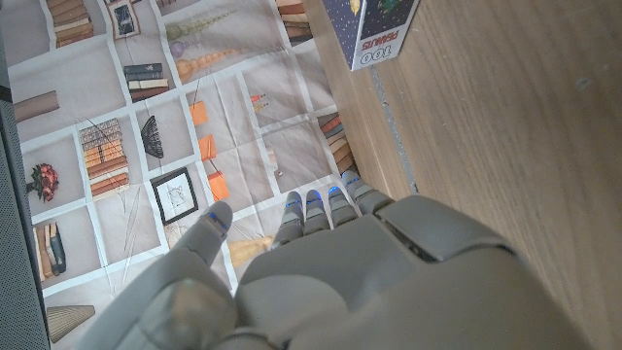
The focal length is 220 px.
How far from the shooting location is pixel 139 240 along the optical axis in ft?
1.732

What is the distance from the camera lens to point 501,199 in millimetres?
161

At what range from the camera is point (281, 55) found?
578 millimetres

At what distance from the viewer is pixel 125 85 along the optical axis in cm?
57.9

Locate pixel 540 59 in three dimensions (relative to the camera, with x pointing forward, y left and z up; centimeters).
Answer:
(11.2, -12.1, 5.7)

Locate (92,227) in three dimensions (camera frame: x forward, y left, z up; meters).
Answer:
(0.536, 0.526, -0.106)

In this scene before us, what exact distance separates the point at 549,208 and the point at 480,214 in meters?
0.056

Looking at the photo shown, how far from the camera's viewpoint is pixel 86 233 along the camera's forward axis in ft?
1.755

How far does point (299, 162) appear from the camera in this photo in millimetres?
530

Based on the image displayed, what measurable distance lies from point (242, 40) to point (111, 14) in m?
0.378

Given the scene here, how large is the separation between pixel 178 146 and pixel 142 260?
266mm

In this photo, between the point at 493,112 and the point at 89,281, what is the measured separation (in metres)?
0.791

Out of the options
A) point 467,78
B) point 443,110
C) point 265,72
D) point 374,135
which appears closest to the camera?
point 467,78

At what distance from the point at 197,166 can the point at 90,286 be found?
1.184 feet

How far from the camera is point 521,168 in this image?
0.139 meters

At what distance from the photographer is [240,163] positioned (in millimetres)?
536

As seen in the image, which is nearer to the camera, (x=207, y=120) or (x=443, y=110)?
(x=443, y=110)

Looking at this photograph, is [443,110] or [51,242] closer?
[443,110]

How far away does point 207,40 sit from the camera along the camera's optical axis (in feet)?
1.926

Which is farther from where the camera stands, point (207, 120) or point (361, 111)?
point (207, 120)

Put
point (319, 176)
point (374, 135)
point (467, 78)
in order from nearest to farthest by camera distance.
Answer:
point (467, 78) < point (374, 135) < point (319, 176)

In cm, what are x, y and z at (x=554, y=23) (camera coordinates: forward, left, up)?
(10.3, -11.7, 6.8)

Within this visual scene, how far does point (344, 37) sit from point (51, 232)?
0.783m
